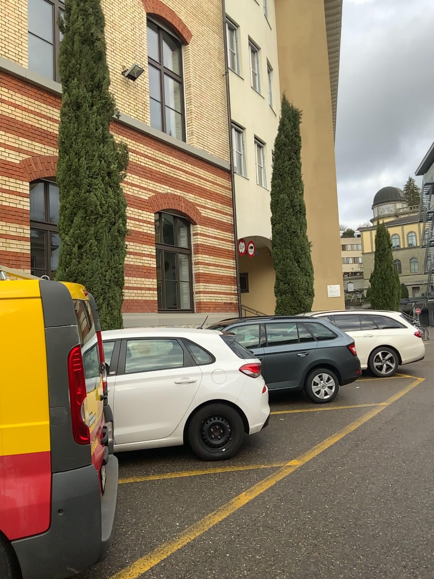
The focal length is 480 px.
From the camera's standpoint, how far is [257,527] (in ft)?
11.7

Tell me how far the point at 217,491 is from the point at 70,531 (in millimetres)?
2009

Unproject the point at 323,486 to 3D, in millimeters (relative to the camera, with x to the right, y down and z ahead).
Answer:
(950, 1798, 4262)

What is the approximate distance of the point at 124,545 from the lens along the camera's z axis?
330 cm

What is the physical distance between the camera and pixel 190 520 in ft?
12.1

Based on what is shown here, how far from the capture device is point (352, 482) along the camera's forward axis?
14.2ft

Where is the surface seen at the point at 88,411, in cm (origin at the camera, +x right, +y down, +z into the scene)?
(-74, 74, 278)

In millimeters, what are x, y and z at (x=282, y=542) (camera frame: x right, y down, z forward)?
(459, 1789, 3316)

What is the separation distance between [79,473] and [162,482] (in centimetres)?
224

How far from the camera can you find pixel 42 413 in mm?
2561

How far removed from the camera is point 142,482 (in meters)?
4.68

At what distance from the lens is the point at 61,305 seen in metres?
2.66

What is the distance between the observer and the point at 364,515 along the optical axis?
145 inches

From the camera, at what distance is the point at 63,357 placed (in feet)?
8.65
